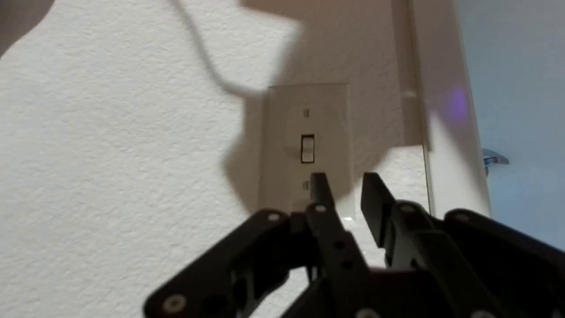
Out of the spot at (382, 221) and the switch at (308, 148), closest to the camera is the spot at (382, 221).
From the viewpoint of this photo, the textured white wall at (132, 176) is 10.5 in away.
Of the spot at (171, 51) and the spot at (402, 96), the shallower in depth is the spot at (402, 96).
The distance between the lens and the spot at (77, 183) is 10.7 in.
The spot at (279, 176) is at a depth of 9.7 in.
